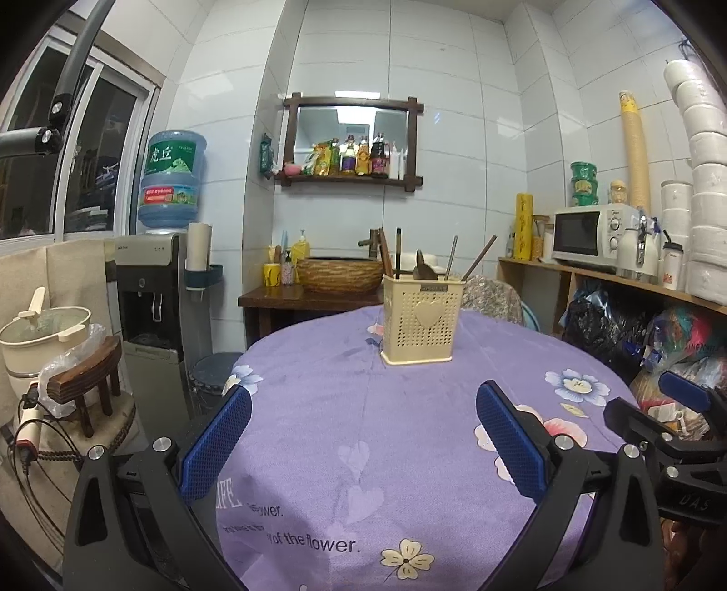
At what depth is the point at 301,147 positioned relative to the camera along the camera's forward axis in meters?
1.336

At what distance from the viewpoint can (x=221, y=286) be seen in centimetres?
106.5

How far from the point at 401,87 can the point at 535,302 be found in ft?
4.826

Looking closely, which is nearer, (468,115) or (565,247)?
(565,247)

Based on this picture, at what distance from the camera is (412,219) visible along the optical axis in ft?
4.727

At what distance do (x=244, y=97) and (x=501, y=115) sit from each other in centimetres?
148.0

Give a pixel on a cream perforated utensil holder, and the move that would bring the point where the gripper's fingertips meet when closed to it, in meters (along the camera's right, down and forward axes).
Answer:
(421,321), offset (0.102, -0.005, 0.355)

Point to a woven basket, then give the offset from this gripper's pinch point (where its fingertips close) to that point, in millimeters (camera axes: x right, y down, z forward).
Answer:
[339,272], offset (-94, -155, 916)

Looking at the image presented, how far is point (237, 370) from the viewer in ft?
1.394

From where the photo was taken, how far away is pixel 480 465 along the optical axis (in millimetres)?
243

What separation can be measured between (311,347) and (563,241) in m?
1.184

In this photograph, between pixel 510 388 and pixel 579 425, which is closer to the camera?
pixel 579 425

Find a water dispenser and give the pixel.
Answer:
(153, 291)

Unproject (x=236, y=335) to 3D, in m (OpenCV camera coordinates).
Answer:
(-0.549, 0.132, 1.112)

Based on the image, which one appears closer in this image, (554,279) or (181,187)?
(181,187)

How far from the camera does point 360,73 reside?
1233mm

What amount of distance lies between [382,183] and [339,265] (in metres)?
0.594

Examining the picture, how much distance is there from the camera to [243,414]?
9.5 centimetres

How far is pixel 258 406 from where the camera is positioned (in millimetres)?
335

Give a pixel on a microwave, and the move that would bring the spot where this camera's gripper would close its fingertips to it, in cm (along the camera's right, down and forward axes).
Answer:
[590, 237], offset (91.6, -30.9, 69.6)

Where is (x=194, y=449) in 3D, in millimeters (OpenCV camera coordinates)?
(-49, 41, 61)
